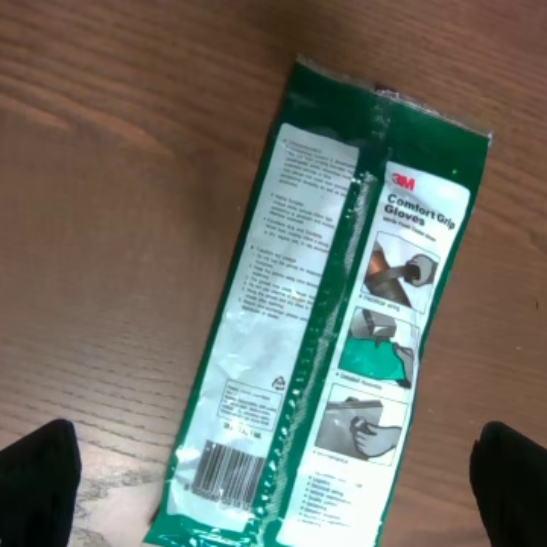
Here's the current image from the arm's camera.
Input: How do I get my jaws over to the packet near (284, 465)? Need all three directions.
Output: 0.7cm to the right, 15.4cm down and 13.8cm forward
